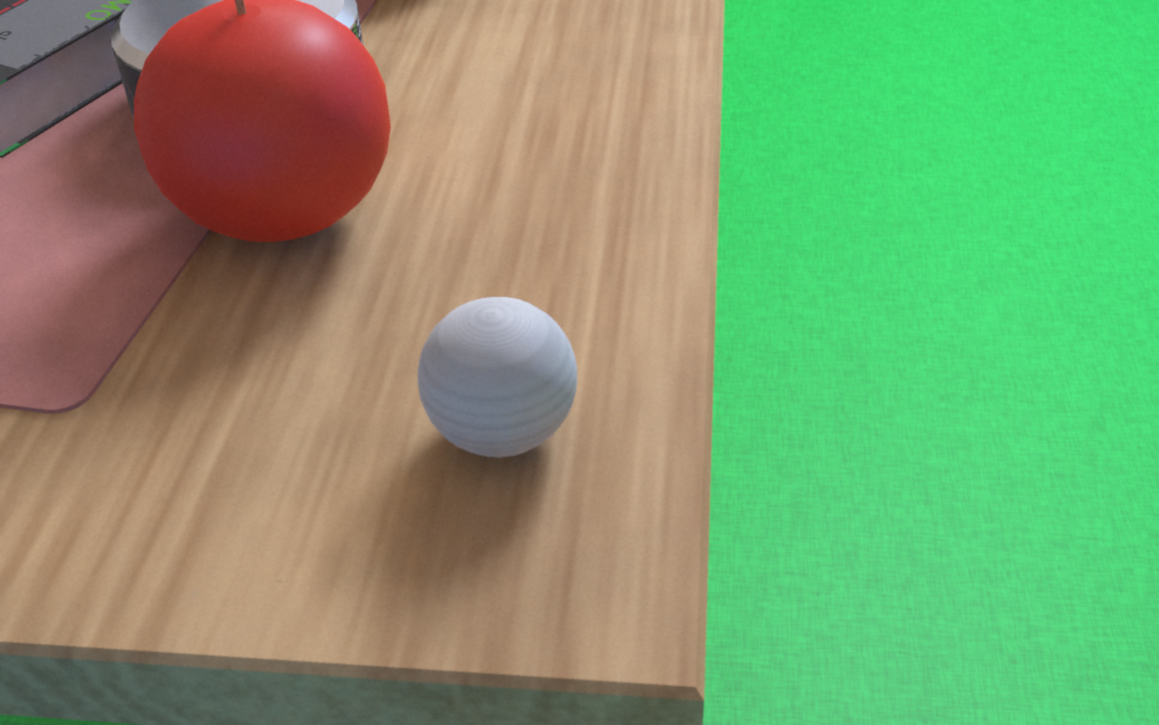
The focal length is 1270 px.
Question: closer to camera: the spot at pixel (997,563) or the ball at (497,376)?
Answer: The ball at (497,376)

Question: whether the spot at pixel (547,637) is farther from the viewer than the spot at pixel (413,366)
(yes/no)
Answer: No

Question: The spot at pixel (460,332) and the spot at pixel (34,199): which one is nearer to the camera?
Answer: The spot at pixel (460,332)

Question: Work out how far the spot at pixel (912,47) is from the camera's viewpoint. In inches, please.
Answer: Approximately 72.1 in

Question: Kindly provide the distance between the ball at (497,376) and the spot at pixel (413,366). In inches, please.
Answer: Approximately 2.4 in

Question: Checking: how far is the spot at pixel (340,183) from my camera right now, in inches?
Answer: Approximately 14.5 in

